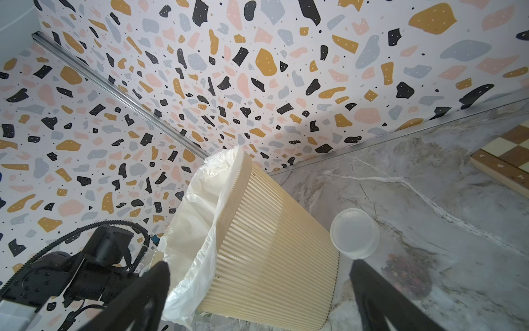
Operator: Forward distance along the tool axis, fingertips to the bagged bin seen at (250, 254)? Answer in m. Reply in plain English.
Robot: Along the tool axis, the bagged bin seen at (250, 254) sits beyond the tool tip by 0.119 meters.
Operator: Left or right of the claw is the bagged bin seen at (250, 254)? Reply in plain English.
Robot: To line up with the bagged bin seen at (250, 254), the gripper must shift left.
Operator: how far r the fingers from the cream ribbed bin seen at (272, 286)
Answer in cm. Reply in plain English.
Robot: The gap between the jaw tips and the cream ribbed bin seen at (272, 286) is about 22.7 centimeters.
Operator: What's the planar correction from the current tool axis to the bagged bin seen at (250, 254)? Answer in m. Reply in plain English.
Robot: Aligning the claw with the bagged bin seen at (250, 254) in the gripper frame takes 0.015 meters left and 0.136 meters down.
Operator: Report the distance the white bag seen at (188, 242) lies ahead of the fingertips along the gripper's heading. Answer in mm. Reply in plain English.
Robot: The gripper's remaining advance to be level with the white bag seen at (188, 242) is 238 millimeters.
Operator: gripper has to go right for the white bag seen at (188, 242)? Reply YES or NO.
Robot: NO
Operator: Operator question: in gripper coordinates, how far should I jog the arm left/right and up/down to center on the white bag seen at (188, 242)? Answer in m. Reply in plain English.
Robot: The in-plane displacement from the gripper axis to the white bag seen at (188, 242) amounts to 0.166 meters left and 0.245 meters down.
